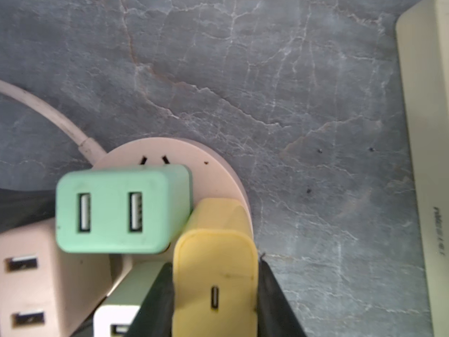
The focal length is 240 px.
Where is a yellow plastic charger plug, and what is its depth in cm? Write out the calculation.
Location: (215, 254)
Edge pixels: (173, 279), (258, 281)
Apparent size = √((258 - 173)² + (281 - 279)²) = 85 px
True size ≈ 2.7 cm
Depth = focal length × true size / apparent size = 240 × 2.7 / 85 = 7.6 cm
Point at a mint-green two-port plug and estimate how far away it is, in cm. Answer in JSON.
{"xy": [121, 209], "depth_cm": 8.6}
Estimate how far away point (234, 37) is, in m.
0.155
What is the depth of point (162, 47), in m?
0.159
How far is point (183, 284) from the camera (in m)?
0.078
